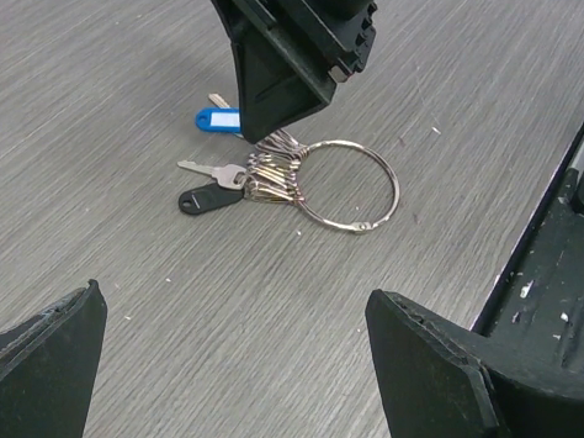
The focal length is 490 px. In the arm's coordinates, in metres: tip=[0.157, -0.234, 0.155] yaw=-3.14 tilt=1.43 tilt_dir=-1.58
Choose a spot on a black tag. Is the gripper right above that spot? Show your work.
Black tag: pixel (201, 200)
Going straight down, the gripper lands at: (222, 409)
Gap right in the image ≈ -0.019 m
Gap up in the image ≈ 0.138 m
Image right, in the arm's axes = (cos(yaw), sin(yaw)) = (cos(-3.14), sin(-3.14)) = (-1.000, -0.002)
Image up, in the arm's axes = (-sin(yaw), cos(yaw)) = (0.002, -1.000)
Move = gap right × image right + gap up × image up = -0.019 × (-1.000, -0.002) + 0.138 × (0.002, -1.000) = (0.019, -0.138) m
New position = tip + move = (0.157, -0.234) + (0.019, -0.138) = (0.176, -0.372) m
Length of the move = √(0.019² + (-0.138)²) = 0.139 m
Lined up (within 0.02 m)? 0.139 ≥ 0.02, so no
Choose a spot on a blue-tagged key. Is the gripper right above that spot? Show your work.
Blue-tagged key: pixel (212, 120)
Going straight down, the gripper lands at: (222, 409)
Gap right in the image ≈ -0.014 m
Gap up in the image ≈ 0.214 m
Image right, in the arm's axes = (cos(yaw), sin(yaw)) = (cos(-3.14), sin(-3.14)) = (-1.000, -0.002)
Image up, in the arm's axes = (-sin(yaw), cos(yaw)) = (0.002, -1.000)
Move = gap right × image right + gap up × image up = -0.014 × (-1.000, -0.002) + 0.214 × (0.002, -1.000) = (0.014, -0.214) m
New position = tip + move = (0.157, -0.234) + (0.014, -0.214) = (0.171, -0.448) m
Length of the move = √(0.014² + (-0.214)²) = 0.214 m
Lined up (within 0.02 m)? 0.214 ≥ 0.02, so no
